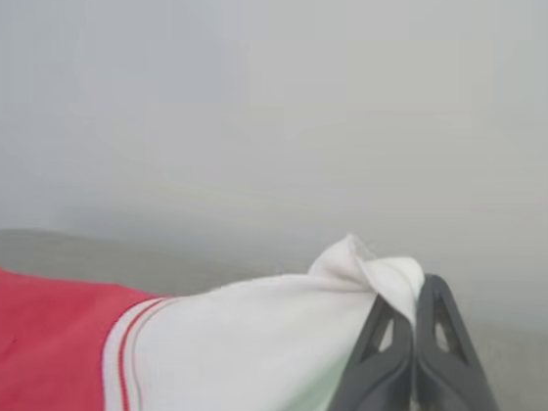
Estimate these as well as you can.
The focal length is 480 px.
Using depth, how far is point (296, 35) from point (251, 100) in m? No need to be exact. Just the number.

0.10

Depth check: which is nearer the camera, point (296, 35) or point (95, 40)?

point (296, 35)

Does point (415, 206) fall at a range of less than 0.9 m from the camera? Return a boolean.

true

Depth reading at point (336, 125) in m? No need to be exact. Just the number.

0.52

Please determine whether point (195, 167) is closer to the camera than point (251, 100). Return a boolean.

false

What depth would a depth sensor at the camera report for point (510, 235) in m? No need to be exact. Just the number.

0.51

